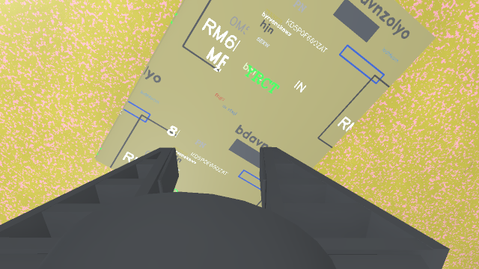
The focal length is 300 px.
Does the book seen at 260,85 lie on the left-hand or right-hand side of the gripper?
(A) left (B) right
(B)
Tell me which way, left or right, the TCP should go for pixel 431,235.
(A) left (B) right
(B)
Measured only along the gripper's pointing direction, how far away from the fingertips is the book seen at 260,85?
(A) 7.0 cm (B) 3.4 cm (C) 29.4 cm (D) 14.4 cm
(A)
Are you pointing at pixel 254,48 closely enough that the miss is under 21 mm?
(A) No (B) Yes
(A)
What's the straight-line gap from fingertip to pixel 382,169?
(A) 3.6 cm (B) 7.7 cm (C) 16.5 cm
(C)
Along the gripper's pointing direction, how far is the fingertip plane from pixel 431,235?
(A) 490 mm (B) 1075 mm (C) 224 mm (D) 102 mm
(D)
